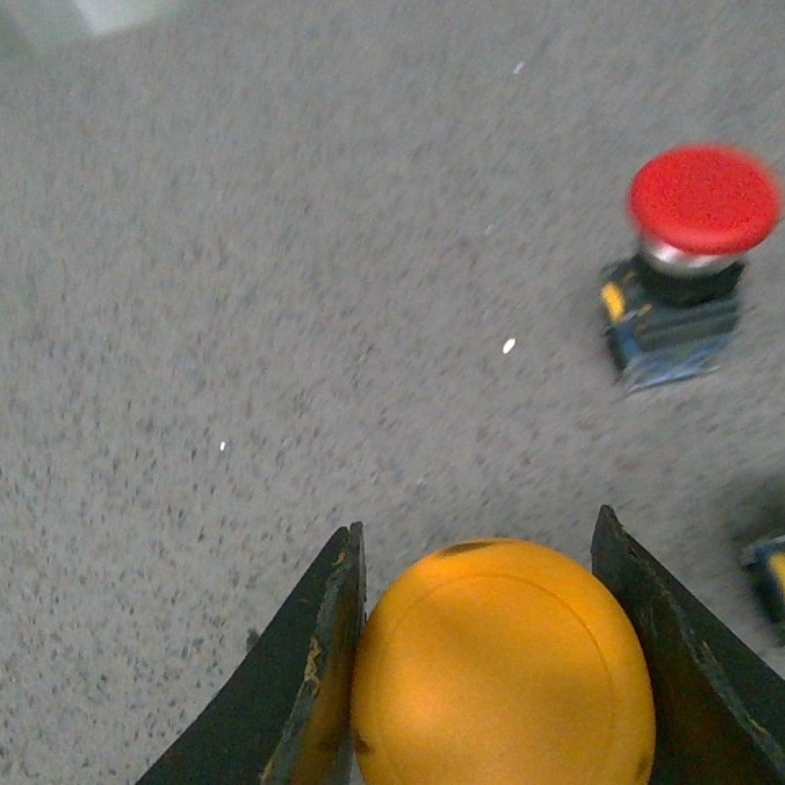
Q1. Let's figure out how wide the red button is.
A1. Roughly 0.037 metres.

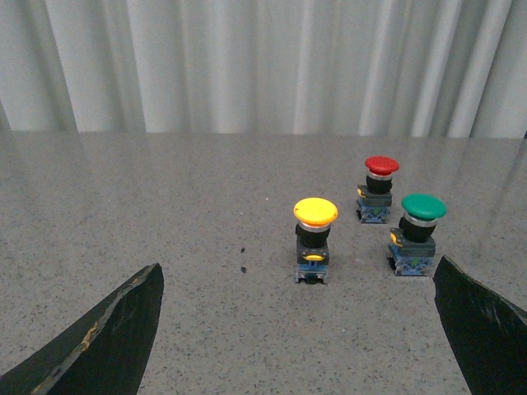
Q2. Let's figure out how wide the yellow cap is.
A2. Roughly 0.038 metres.

